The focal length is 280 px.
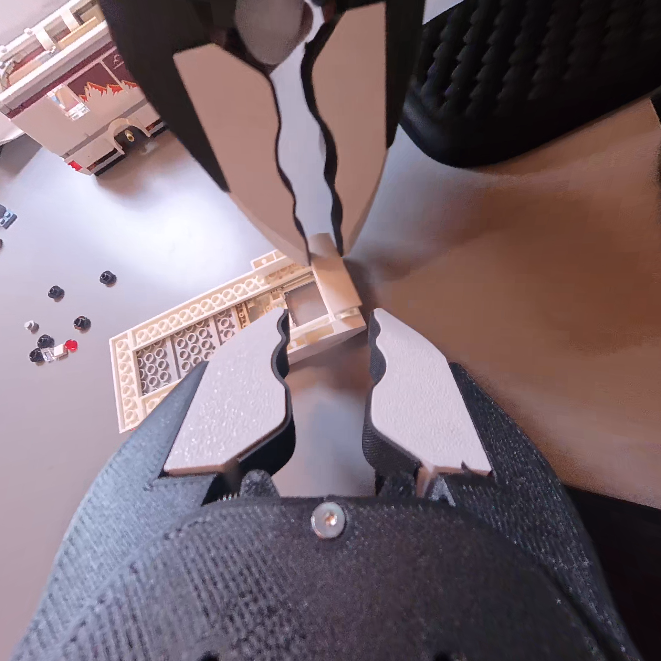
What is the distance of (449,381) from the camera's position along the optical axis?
86mm

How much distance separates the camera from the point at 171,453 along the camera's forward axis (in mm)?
65

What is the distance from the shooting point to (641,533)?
0.106 meters

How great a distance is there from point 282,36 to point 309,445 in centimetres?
18.0

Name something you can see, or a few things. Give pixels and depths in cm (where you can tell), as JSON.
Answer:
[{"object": "grey table", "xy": [107, 232], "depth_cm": 23.6}, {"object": "cream brick assembly", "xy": [179, 322], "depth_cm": 17.3}, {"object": "tan brick", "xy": [323, 247], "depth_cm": 16.4}, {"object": "black mesh chair", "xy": [536, 71]}]

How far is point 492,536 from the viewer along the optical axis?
0.158 feet

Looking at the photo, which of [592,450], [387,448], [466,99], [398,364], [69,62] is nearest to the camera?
[387,448]

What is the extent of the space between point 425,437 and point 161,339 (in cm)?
16.8

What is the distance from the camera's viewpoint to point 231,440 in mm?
68

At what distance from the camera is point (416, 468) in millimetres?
64

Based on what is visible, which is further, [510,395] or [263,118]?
[510,395]

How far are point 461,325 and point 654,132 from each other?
163mm

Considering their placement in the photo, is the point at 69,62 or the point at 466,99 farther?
the point at 69,62

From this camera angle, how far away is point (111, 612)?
4.0 cm

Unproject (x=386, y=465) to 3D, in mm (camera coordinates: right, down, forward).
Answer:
(14, 35, 72)

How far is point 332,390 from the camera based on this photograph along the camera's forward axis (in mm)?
163

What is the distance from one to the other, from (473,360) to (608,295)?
0.251ft

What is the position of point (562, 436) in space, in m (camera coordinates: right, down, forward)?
(0.112, 0.051, 0.134)
